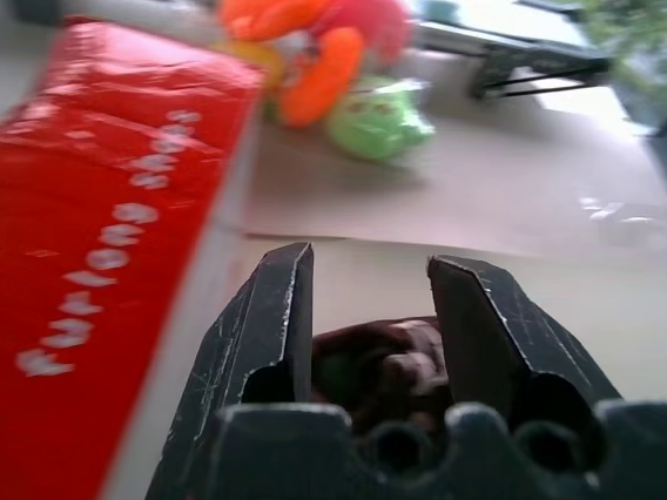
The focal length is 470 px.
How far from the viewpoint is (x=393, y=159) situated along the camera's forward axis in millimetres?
343

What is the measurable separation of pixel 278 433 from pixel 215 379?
0.039 feet

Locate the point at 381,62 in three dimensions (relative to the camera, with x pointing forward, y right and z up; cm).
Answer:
(30.9, 3.2, 12.6)

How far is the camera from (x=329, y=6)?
27.6 centimetres

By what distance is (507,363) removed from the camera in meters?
0.07

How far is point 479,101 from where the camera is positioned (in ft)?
1.39

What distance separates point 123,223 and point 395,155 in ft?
0.81

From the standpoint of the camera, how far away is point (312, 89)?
28.6 cm

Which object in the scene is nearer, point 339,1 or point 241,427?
point 241,427

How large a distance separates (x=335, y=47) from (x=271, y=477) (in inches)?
10.67

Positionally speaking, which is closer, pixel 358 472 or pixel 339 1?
pixel 358 472

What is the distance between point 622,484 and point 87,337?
4.42 inches

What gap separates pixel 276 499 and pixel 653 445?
1.72 inches

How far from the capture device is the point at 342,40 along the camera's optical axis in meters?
0.28

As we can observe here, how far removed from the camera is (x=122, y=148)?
0.486 ft

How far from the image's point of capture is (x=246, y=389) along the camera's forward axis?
0.06 metres

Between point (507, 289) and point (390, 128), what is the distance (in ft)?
0.83

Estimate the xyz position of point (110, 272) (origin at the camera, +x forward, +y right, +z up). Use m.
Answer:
(0.124, -0.059, -0.006)

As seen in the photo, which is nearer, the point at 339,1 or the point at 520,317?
the point at 520,317

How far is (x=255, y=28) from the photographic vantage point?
0.873ft

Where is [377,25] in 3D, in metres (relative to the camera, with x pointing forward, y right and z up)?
(0.294, 0.028, 0.145)
